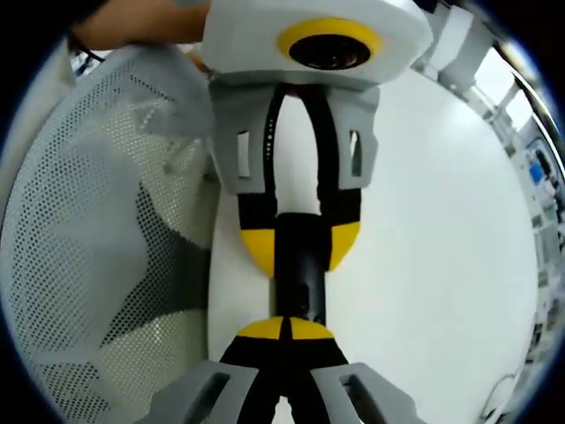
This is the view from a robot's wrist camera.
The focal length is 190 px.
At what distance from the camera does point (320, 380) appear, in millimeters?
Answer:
44 mm
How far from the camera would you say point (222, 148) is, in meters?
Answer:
0.089 m
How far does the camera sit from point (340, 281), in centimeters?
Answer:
14.9 cm
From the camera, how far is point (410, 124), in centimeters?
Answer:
22.7 cm
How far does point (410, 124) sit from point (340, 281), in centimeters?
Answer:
28.5 cm
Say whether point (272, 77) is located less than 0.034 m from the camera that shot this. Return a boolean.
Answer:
false
